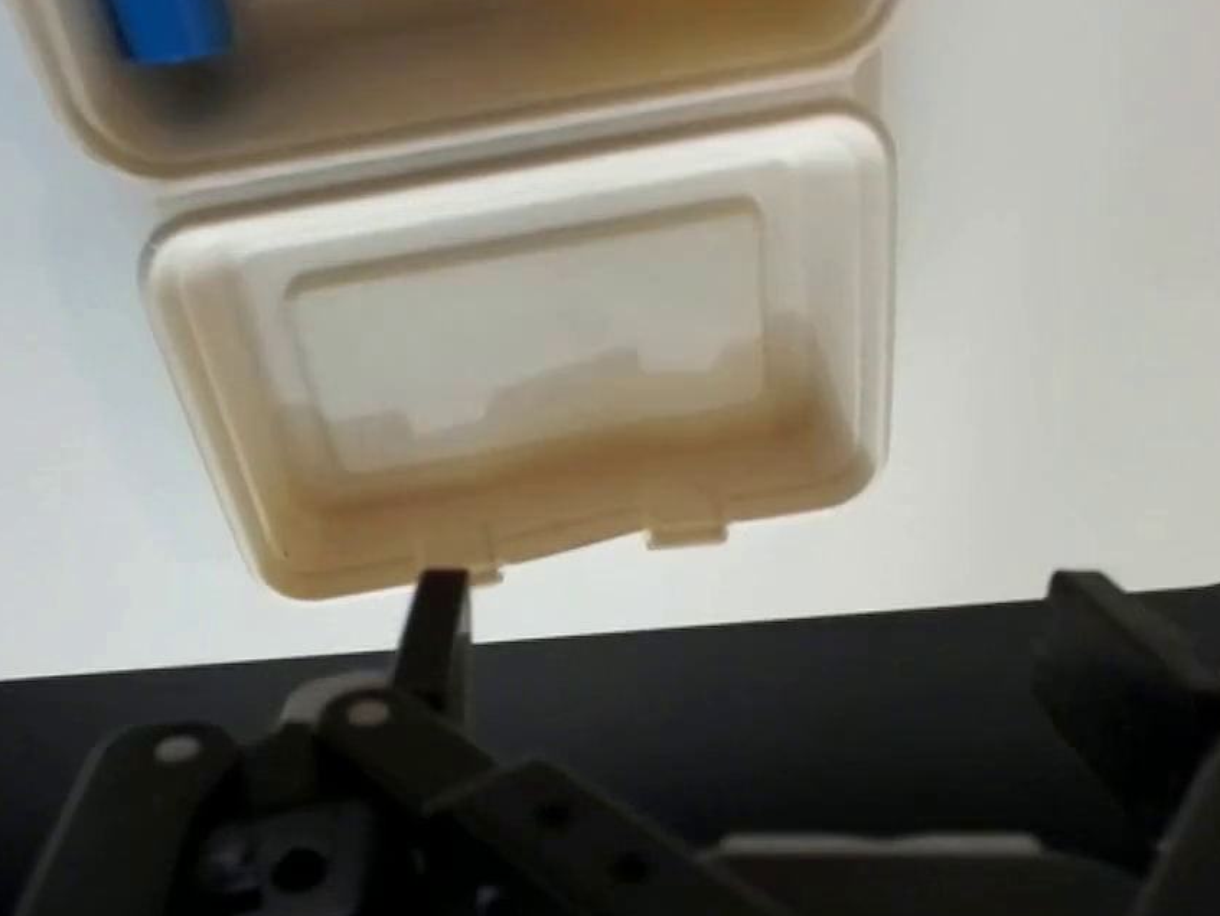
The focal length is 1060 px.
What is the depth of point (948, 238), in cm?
37.9
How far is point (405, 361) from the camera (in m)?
0.373
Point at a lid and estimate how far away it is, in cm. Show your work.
Pixel: (535, 358)
Edge pixels: (193, 421), (890, 304)
Size in pixels = √((890 − 193)² + (421 − 304)²) = 707 px
Actual size ≈ 23.0 cm
Distance = focal length × actual size ÷ size in pixels = 1060 × 23.0 ÷ 707 = 34.5 cm
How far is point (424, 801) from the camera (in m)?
0.097
